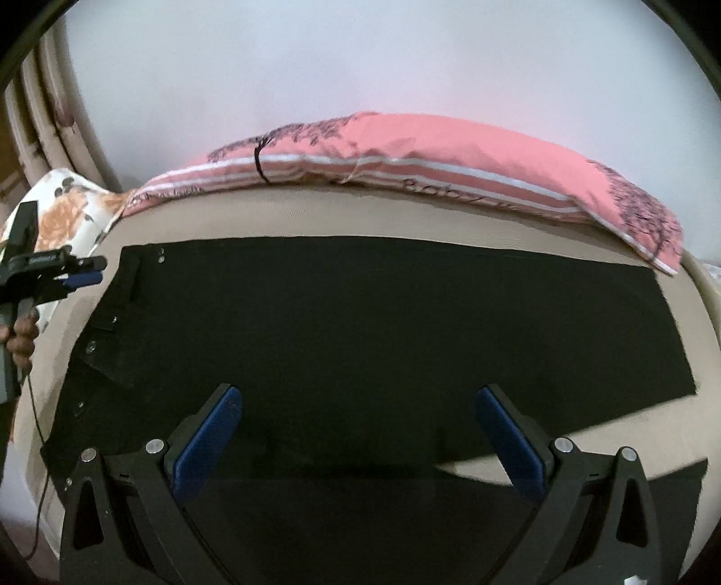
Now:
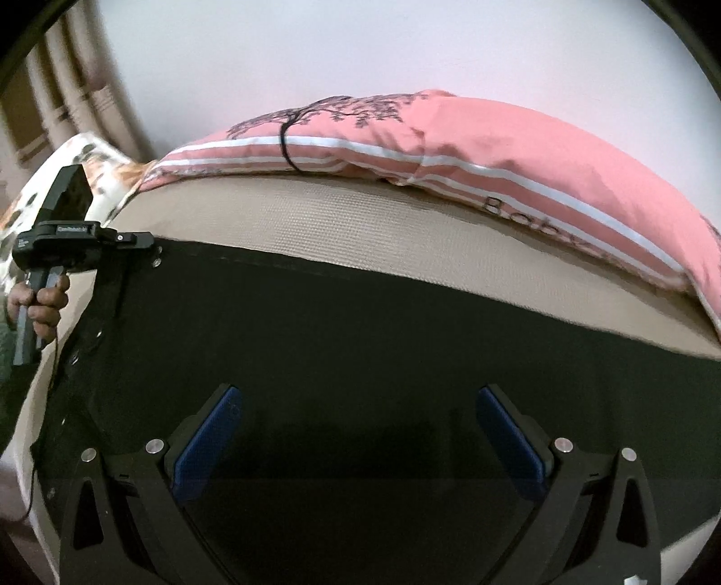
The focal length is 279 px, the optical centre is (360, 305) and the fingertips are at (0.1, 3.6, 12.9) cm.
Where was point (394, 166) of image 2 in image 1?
[339, 168]
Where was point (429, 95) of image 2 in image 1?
[359, 116]
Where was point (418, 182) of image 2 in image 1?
[356, 177]
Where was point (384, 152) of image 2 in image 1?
[331, 160]
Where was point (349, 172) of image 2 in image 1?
[307, 179]
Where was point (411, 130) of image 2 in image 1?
[348, 142]
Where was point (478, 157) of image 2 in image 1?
[394, 153]
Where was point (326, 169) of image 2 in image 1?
[291, 178]
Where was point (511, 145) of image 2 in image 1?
[415, 141]
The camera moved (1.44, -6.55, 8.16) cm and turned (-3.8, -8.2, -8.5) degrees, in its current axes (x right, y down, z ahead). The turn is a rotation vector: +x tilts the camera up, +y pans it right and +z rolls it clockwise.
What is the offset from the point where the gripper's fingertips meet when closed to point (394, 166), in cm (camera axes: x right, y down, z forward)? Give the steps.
Match in image 1: (339, 168)
Lens distortion: too large to triangulate
Estimated depth ≈ 19.8 cm
Right of the camera ≈ 2.7 cm
Down from the camera ≈ -10.9 cm
Offset = (right, down, depth) − fingertips = (2.7, -10.9, 19.8) − (0.1, 3.6, 12.9) = (2.6, -14.5, 6.9) cm
Between the fingers? no
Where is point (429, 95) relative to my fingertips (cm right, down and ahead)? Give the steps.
Match in image 1: (359, 116)
Lens distortion: too large to triangulate
Estimated depth ≈ 19.4 cm
Right of the camera ≈ 6.3 cm
Down from the camera ≈ -19.1 cm
Offset = (right, down, depth) − fingertips = (6.3, -19.1, 19.4) − (0.1, 3.6, 12.9) = (6.2, -22.7, 6.5) cm
Between the fingers? no
